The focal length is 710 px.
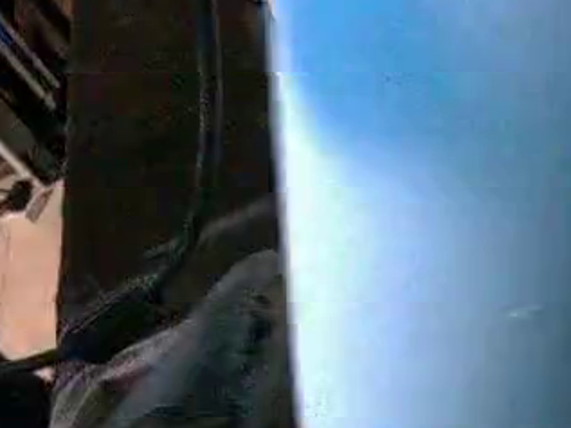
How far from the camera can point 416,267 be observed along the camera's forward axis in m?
0.052

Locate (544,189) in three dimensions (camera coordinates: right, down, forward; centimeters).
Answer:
(1.7, -0.2, 4.5)

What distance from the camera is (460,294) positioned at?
0.051 metres

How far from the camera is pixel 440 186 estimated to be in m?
0.048

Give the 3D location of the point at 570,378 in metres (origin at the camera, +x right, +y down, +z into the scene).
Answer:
(0.022, 0.013, 0.052)

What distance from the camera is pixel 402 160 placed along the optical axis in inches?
1.90

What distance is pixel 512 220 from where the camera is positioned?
4.7 centimetres

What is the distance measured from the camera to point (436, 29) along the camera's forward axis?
0.043 meters

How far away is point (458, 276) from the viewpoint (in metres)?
0.050

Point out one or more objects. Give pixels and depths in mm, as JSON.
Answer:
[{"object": "leg", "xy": [544, 175], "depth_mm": 44}]

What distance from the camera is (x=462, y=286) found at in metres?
0.051
